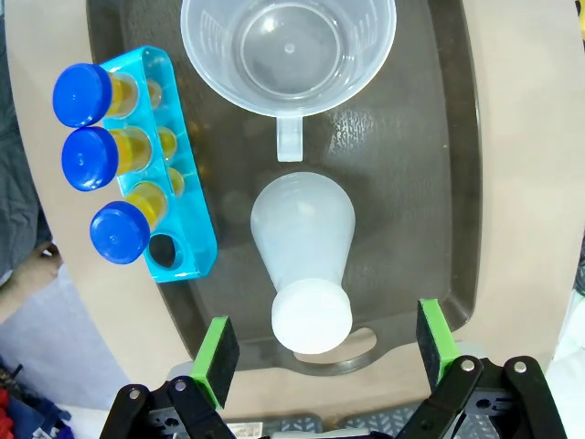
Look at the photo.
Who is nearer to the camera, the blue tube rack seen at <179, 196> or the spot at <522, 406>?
Looking at the blue tube rack seen at <179, 196> and the spot at <522, 406>, the camera sits closer to the spot at <522, 406>.
